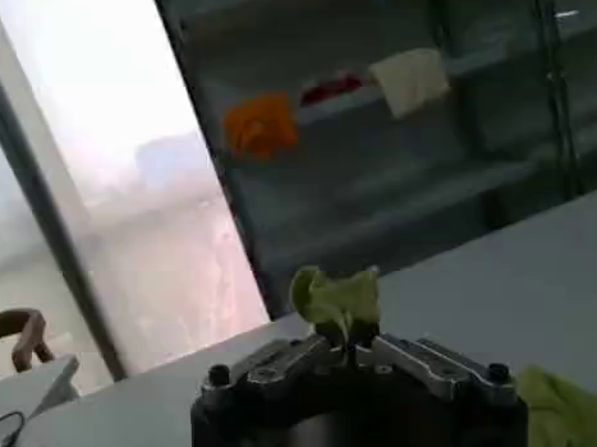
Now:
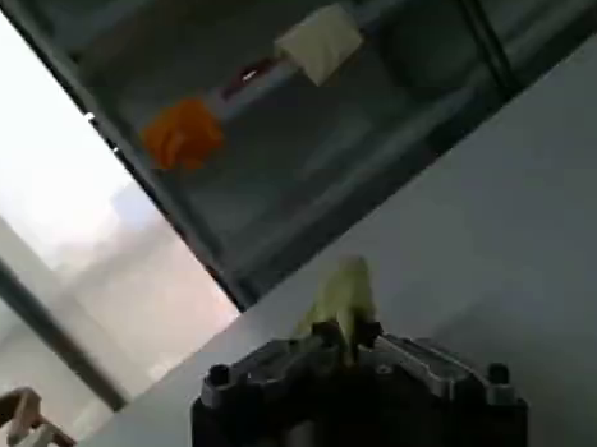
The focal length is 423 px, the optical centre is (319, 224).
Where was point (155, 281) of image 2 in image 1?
[179, 248]
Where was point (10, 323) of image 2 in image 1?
[34, 242]
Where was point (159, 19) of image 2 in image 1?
[267, 13]
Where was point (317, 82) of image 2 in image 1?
[396, 113]
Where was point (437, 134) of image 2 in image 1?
[485, 194]
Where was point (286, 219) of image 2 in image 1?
[326, 231]
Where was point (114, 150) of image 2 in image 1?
[201, 122]
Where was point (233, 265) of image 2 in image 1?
[266, 259]
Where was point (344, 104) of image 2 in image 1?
[407, 139]
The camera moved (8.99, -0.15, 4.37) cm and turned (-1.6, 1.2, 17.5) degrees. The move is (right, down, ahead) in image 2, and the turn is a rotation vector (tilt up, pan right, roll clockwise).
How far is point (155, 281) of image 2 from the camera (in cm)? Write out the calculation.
Match in image 1: (179, 248)
Lens distortion: small
Corrected for the turn = (179, 248) rotated by (1.6, -1.2, -17.5) degrees = (182, 279)
Disparity in x = 182 − 155 = 27 px
Pixels from centre = 182 − 319 = -137 px
Depth = (focal length × move right − pixels from centre × move ahead) / disparity = (423 × 8.99 − (-137) × 4.37) / 27 = (3802.77 − (-598.69)) / 27 = 4401.46 / 27 = 163.0 cm
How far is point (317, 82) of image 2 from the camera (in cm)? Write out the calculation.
Match in image 1: (396, 113)
Lens distortion: small
Corrected for the turn = (396, 113) rotated by (1.6, -1.2, -17.5) degrees = (349, 84)
Disparity in x = 349 − 317 = 32 px
Pixels from centre = 349 − 319 = 30 px
Depth = (focal length × move right − pixels from centre × move ahead) / disparity = (423 × 8.99 − 30 × 4.37) / 32 = (3802.77 − 131.1) / 32 = 3671.67 / 32 = 114.7 cm
